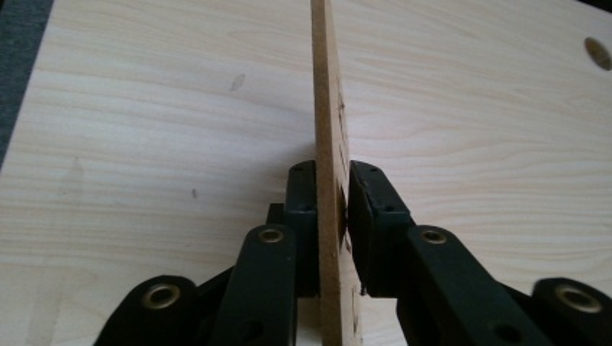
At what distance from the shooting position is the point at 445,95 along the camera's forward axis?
27.2cm

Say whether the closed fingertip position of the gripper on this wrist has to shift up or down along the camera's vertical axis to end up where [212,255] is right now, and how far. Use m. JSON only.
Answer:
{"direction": "down", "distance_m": 0.038}

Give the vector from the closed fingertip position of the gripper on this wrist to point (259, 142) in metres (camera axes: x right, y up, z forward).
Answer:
(-0.040, 0.027, 0.086)

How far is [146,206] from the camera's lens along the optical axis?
0.547 feet

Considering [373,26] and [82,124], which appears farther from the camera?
[373,26]

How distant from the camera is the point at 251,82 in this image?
21.1cm

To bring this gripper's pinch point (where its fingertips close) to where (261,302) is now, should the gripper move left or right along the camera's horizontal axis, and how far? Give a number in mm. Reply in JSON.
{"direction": "left", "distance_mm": 17}

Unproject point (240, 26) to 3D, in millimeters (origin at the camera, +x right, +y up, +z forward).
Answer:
(-47, 104, 222)

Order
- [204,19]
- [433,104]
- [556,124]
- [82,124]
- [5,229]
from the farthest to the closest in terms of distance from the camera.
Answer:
[556,124]
[433,104]
[204,19]
[82,124]
[5,229]

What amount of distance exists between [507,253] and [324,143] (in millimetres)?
231

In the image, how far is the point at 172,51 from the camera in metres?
0.199

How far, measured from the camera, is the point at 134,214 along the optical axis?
16.4 centimetres

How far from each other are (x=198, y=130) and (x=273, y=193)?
59 millimetres

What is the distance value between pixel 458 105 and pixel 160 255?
0.845 feet

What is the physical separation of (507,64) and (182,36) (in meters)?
0.309

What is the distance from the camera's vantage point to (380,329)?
0.620ft

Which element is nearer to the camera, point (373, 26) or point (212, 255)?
point (212, 255)

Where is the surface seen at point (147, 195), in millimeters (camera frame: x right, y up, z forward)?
(-86, -12, 169)

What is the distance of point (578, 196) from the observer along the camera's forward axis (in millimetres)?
291

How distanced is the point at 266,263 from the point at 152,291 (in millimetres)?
22

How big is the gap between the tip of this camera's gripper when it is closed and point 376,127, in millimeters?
136

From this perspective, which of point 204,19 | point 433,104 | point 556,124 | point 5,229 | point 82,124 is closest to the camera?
point 5,229

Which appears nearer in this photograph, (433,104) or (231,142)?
(231,142)

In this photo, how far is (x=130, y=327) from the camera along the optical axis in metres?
0.052

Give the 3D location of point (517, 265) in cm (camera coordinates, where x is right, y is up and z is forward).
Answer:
(16.4, -7.2, 24.1)

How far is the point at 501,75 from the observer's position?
308 mm
